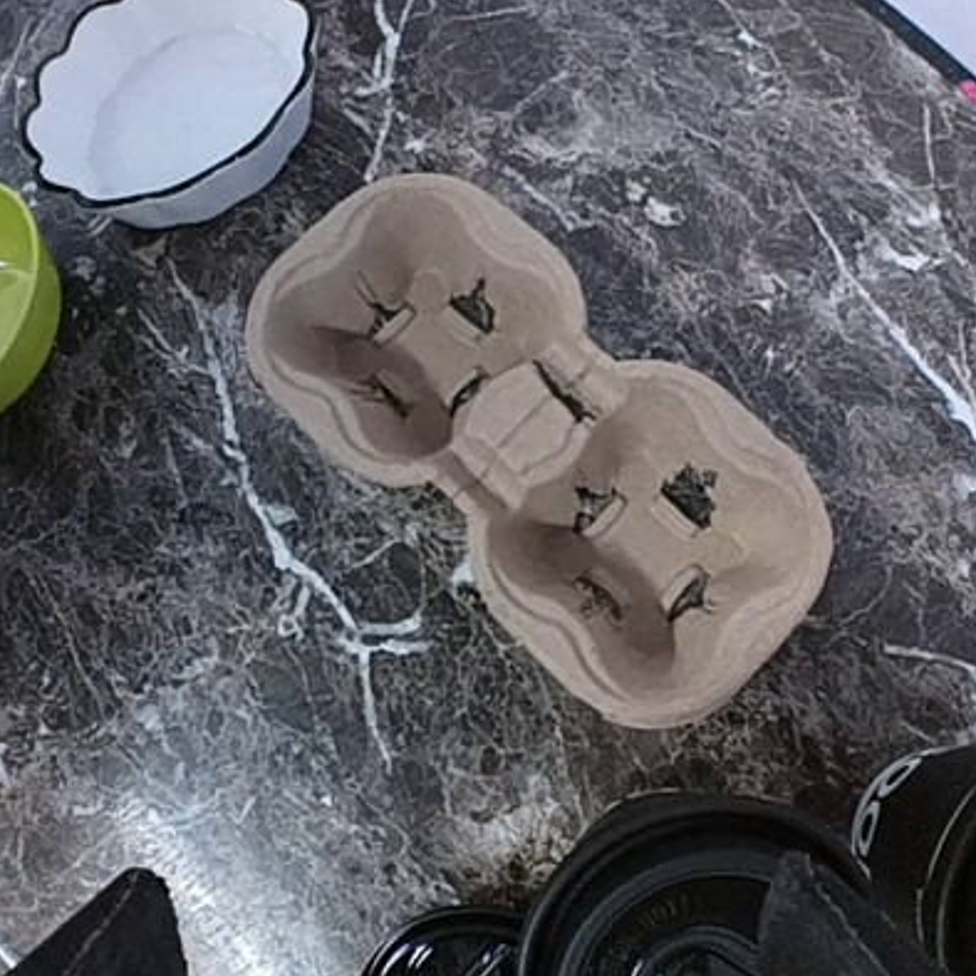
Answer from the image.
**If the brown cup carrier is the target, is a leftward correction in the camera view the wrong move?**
yes

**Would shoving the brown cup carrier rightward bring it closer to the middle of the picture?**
no

